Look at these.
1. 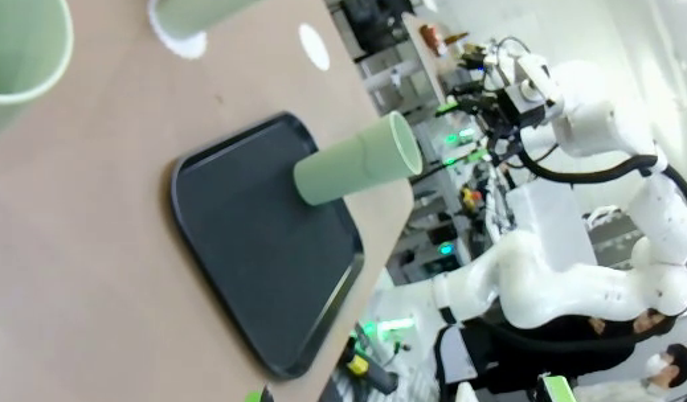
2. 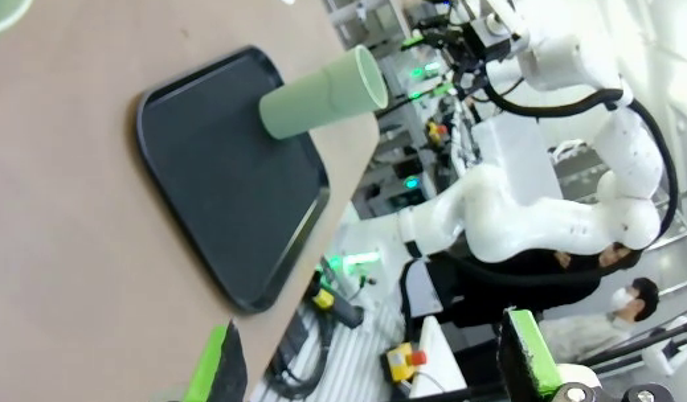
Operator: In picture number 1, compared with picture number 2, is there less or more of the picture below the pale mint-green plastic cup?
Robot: Less.
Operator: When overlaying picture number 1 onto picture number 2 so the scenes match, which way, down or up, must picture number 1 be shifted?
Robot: Up.
